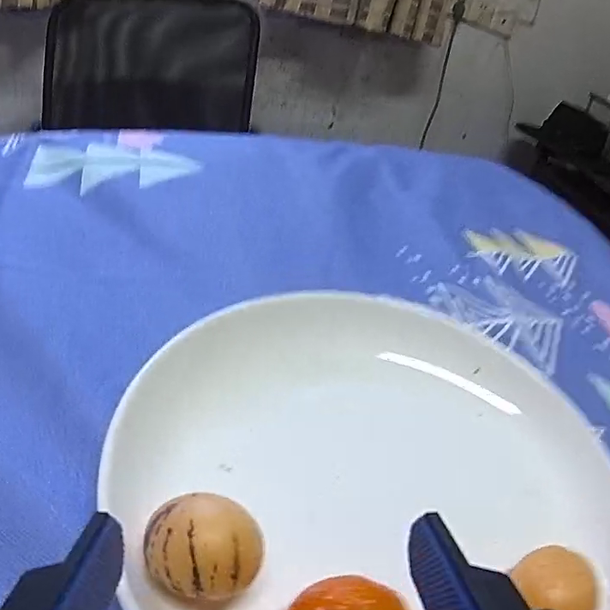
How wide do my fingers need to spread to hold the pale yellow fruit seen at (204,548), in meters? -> roughly 0.041 m
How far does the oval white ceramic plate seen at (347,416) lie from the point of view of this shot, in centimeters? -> About 27.0 cm from the camera.
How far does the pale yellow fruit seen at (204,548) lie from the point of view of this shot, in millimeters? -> Around 167 mm.
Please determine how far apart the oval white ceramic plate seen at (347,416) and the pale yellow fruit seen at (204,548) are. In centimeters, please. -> It's about 12.6 cm.
